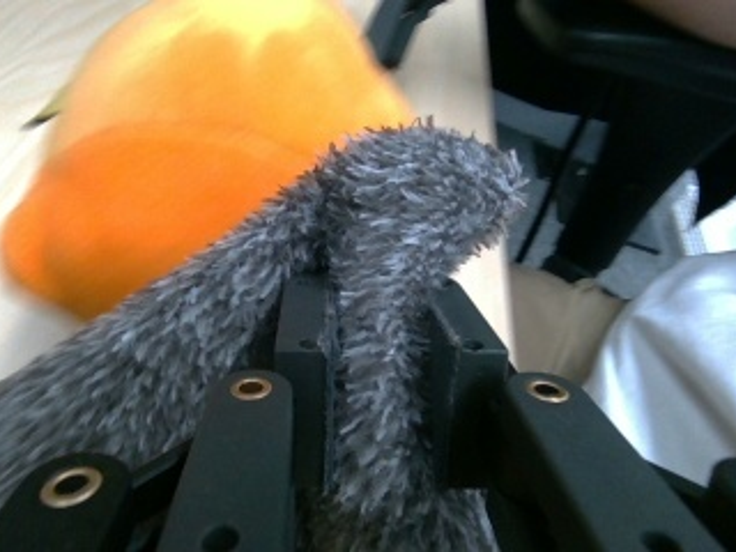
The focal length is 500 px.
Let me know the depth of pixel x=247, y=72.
Estimated at 5.3 inches.
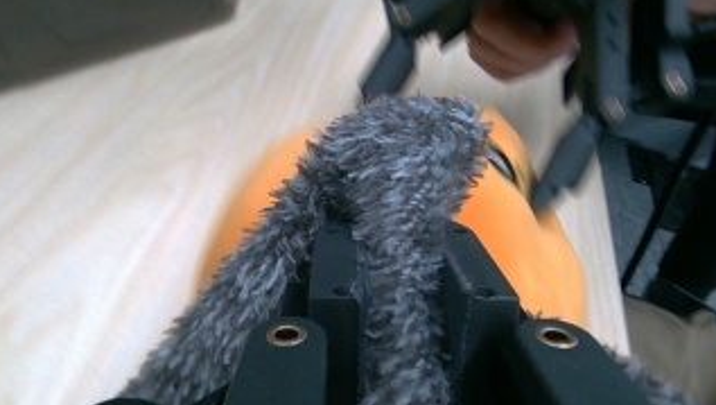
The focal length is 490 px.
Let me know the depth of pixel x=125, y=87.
Estimated at 11.7 inches.
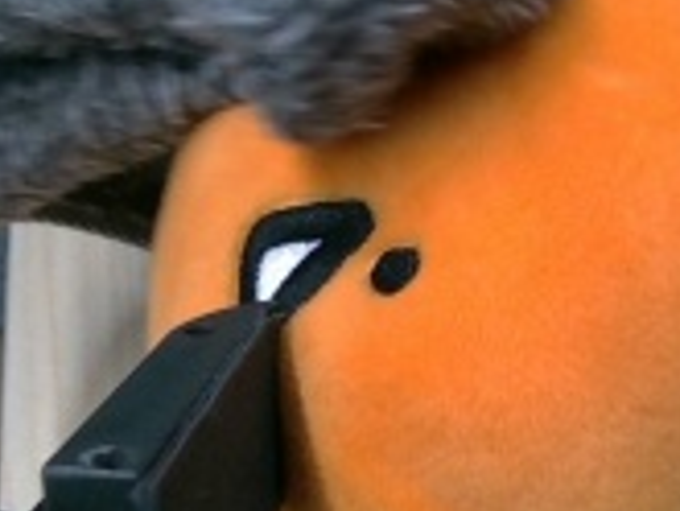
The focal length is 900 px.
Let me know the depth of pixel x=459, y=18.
Estimated at 4.3 inches.
